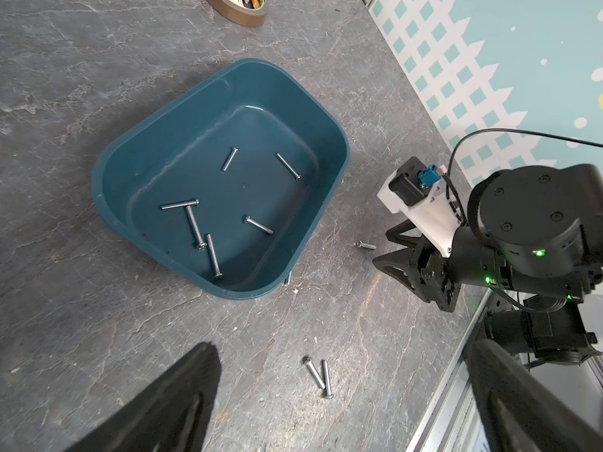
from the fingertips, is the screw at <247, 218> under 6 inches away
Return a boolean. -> false
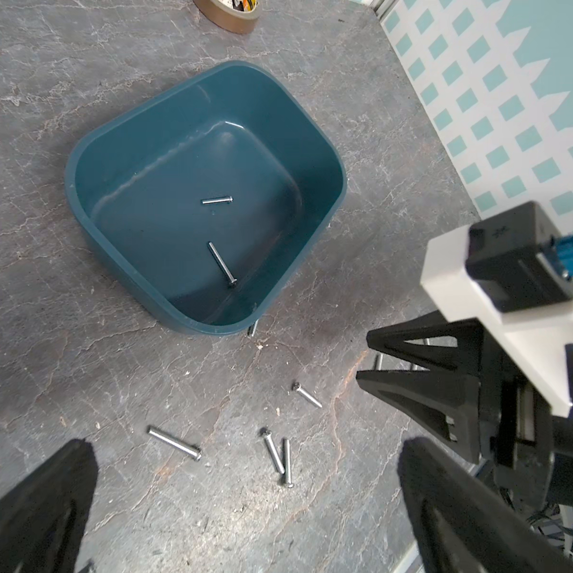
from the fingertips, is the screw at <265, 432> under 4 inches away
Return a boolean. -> false
